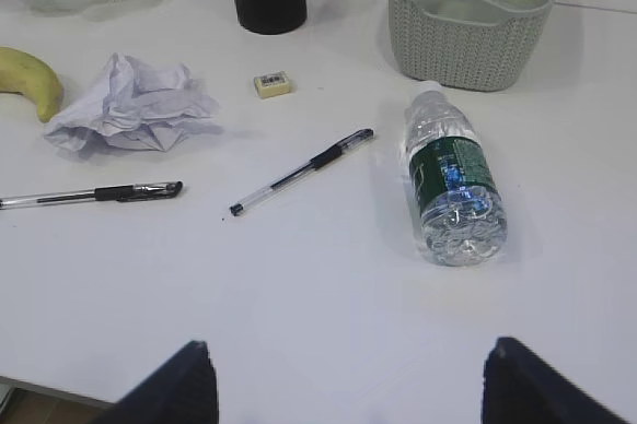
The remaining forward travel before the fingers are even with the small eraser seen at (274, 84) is 44 centimeters.
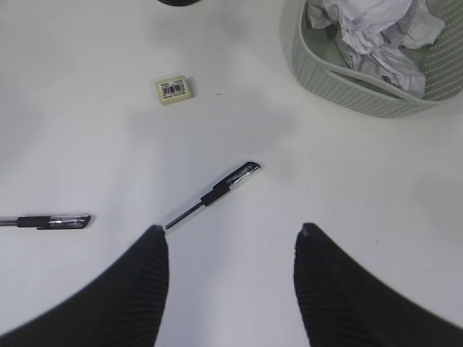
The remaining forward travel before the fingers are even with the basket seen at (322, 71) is 21 centimeters.
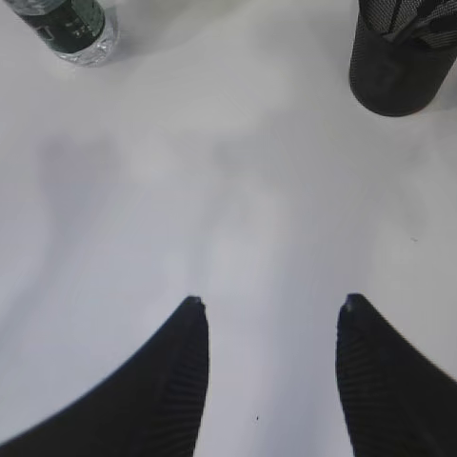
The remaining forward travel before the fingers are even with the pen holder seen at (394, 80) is 26 centimeters.
